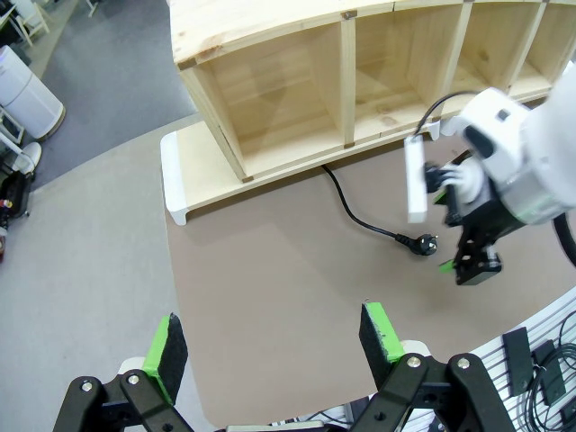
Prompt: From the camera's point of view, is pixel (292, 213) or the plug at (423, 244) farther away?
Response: Probably pixel (292, 213).

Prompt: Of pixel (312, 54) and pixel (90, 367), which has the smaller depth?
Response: Pixel (312, 54) sits closer.

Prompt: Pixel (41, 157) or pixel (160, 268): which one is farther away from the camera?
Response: Pixel (41, 157) is farther.

